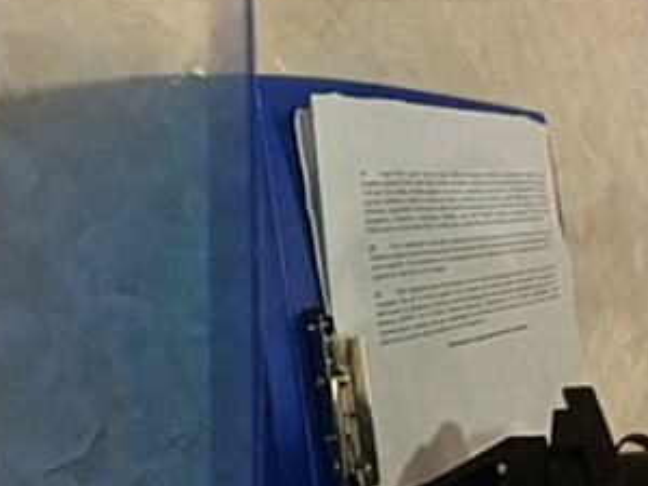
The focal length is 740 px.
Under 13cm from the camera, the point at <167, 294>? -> No.
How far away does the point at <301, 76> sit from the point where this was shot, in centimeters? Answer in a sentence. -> The point at <301, 76> sits 34.2cm from the camera.
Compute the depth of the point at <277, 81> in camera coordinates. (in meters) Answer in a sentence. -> The point at <277, 81> appears at a camera distance of 0.325m.
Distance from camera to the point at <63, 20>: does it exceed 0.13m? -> Yes.
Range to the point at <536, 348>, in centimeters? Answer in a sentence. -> The range from the camera to the point at <536, 348> is 43.3cm.
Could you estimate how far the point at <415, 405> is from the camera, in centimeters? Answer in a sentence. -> From the lens, the point at <415, 405> is about 34.9cm away.
